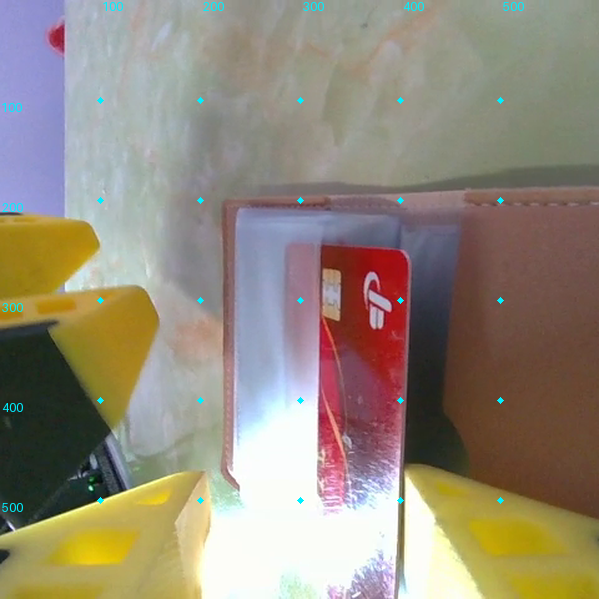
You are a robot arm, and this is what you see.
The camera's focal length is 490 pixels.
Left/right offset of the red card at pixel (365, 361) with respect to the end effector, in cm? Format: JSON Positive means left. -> {"left_cm": -1.3}
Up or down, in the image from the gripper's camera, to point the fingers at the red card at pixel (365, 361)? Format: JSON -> {"answer": "up"}
